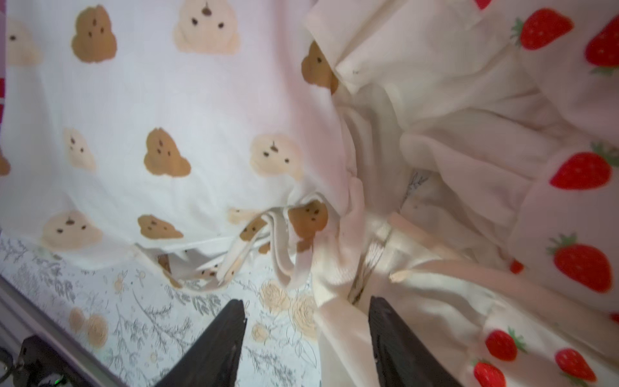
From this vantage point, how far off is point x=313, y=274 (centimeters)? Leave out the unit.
16.1
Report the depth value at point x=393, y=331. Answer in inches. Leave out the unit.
2.7
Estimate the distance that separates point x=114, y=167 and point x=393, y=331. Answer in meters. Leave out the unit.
0.195
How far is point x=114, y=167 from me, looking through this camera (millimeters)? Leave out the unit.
155
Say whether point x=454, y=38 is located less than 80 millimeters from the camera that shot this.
nope
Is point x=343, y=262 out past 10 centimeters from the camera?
yep
